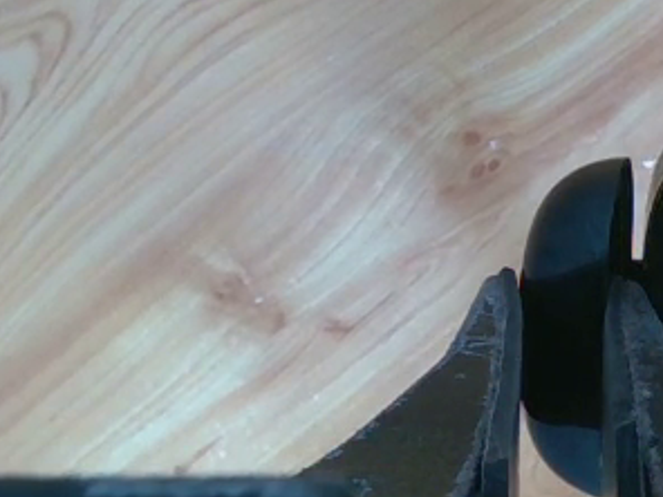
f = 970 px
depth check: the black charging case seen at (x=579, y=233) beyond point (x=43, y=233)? No.
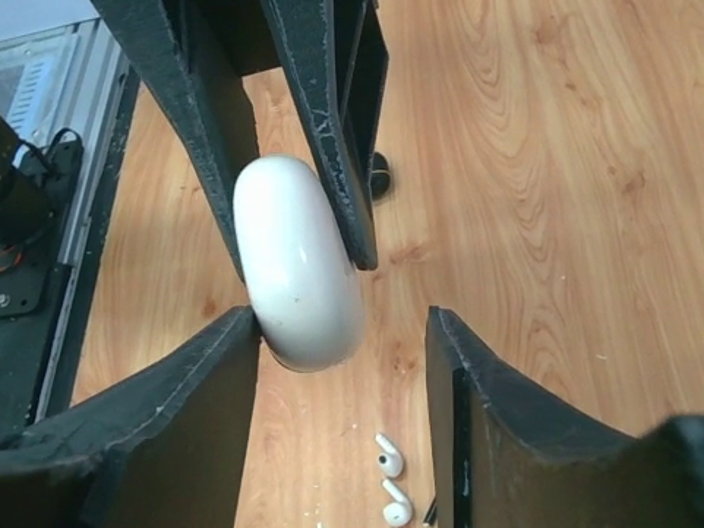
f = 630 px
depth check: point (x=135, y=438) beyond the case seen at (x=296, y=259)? No.
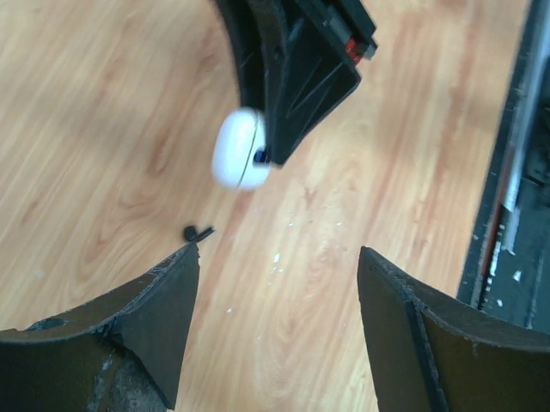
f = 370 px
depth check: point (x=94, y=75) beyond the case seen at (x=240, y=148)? Yes.
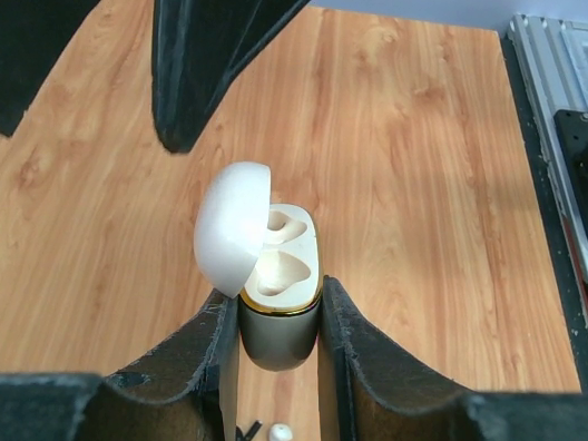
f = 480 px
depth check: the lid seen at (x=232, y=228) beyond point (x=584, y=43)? No.
